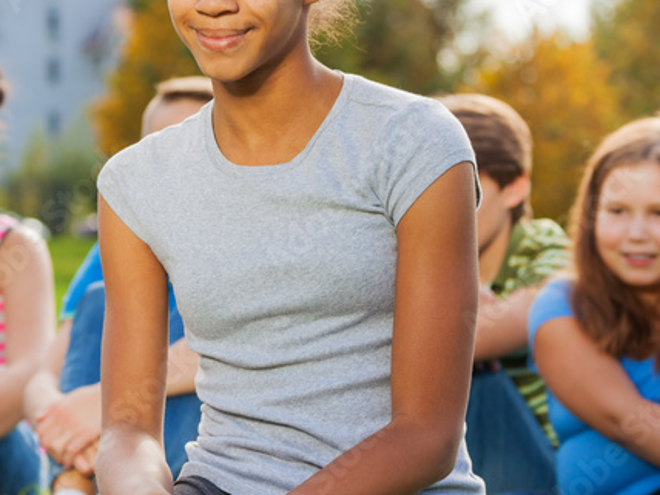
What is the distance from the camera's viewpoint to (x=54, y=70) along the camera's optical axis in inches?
1813

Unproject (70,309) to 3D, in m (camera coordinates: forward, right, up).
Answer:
(4.24, -0.86, -0.20)

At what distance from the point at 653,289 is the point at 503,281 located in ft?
1.71

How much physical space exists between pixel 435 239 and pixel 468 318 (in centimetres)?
14

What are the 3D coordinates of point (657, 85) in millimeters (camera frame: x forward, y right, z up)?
(21577, 5210, 2601)

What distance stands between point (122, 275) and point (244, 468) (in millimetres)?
432

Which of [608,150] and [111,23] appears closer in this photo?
[608,150]

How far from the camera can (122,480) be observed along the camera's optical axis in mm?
2265

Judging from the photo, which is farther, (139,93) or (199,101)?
(139,93)

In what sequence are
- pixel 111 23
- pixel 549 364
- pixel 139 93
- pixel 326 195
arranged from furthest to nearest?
pixel 111 23, pixel 139 93, pixel 549 364, pixel 326 195

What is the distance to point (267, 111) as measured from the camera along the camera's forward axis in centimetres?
236

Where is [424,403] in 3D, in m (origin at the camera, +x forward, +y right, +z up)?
(2.17, 0.15, -0.25)

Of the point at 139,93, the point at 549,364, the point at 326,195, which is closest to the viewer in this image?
the point at 326,195

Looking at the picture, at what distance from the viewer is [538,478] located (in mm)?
4284

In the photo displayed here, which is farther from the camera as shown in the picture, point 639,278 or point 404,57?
point 404,57

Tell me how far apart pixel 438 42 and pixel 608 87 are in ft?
12.6

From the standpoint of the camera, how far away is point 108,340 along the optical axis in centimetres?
246

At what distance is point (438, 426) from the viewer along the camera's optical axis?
216 centimetres

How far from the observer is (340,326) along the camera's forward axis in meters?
2.29

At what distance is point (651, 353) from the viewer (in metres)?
4.15

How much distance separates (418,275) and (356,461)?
0.32 m

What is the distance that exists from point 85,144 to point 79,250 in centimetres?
1376

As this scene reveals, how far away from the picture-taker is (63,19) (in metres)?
45.5
